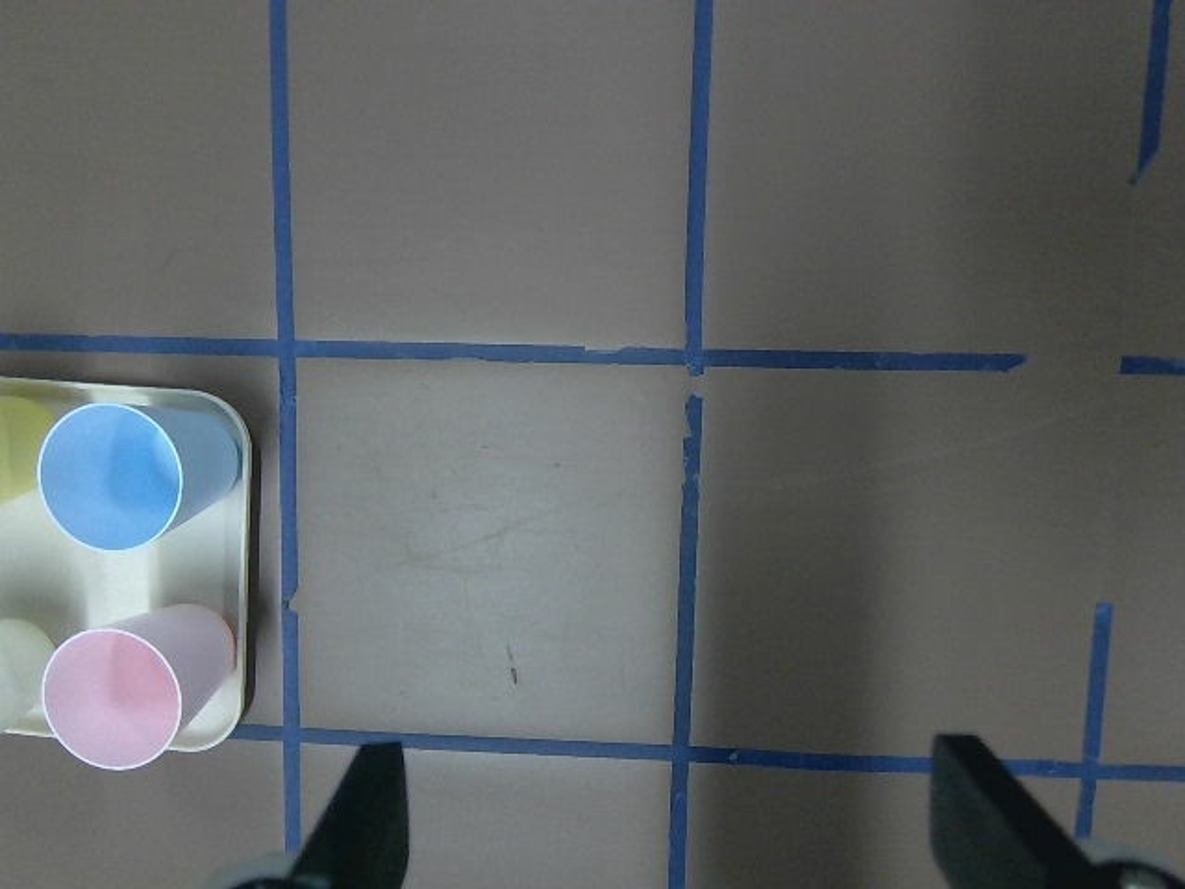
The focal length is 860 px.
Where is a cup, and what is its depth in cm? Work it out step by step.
Position in the image: (124, 684)
Edge pixels: (124, 621), (160, 753)
Size in the image = sqrt((160 - 124)^2 + (753 - 621)^2) = 137 px
Physical size: about 7.4 cm
Distance from the camera = focal length * physical size / size in the image = 860 * 7.4 / 137 = 46.5 cm
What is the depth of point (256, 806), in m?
0.546
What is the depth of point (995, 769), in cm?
13.0
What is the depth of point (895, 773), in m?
0.516
